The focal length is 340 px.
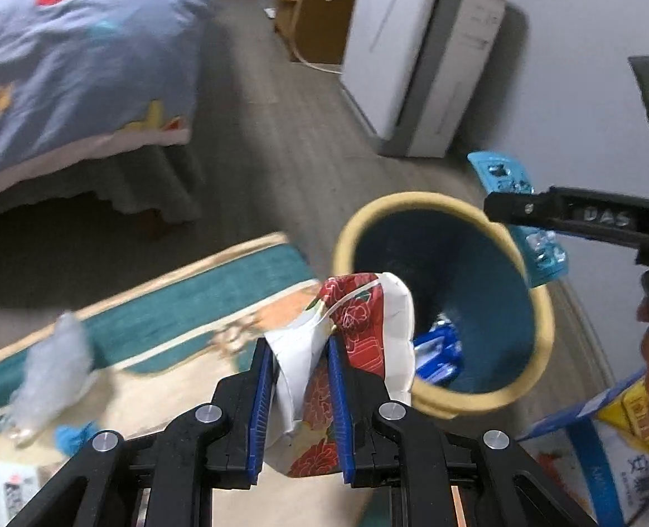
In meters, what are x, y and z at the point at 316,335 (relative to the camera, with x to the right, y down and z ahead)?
(-0.003, 0.024, 0.115)

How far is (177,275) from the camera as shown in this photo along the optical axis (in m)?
0.310

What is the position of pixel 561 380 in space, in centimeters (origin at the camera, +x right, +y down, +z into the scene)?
(51.5, 24.8, 57.9)

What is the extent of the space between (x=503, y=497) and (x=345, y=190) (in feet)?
2.519

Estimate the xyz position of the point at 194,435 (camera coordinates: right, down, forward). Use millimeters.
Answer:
(-28, 38, 65)

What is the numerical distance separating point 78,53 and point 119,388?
0.359 meters

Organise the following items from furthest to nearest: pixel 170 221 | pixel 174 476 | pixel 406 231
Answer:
pixel 170 221 > pixel 406 231 > pixel 174 476

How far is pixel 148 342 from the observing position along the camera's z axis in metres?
0.269

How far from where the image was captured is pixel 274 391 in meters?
0.101

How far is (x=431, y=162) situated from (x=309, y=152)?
1.174 feet

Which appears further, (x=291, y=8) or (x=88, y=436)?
(x=291, y=8)

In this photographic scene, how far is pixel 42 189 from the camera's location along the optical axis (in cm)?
40.4

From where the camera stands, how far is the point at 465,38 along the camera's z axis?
0.628 metres

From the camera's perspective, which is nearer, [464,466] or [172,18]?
[464,466]

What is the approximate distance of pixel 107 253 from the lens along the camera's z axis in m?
0.567

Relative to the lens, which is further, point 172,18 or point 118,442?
point 172,18

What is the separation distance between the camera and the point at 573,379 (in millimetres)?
584

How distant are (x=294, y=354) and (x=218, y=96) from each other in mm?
1071

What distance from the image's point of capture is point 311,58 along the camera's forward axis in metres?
1.207

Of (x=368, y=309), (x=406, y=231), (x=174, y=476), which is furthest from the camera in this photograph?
(x=406, y=231)

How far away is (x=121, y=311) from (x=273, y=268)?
154 millimetres

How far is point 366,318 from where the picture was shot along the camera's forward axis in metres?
0.136

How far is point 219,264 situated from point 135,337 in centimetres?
10.9
